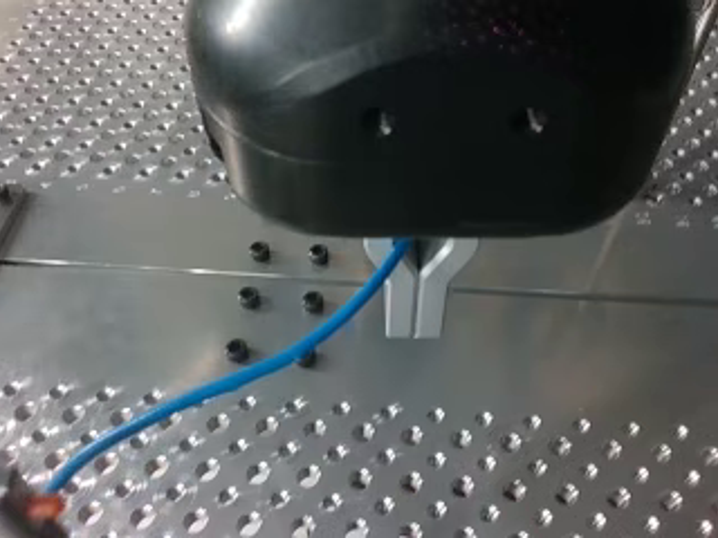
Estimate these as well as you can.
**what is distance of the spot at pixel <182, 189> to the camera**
About 37.2 centimetres

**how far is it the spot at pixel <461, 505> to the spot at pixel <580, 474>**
About 5.0 centimetres

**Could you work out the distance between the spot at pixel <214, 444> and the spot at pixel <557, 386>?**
About 14.7 centimetres

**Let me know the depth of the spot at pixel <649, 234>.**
About 35.4 centimetres

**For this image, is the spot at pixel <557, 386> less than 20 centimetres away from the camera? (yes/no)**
No

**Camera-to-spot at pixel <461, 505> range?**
About 25.9 centimetres

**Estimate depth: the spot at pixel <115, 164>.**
About 38.5 centimetres

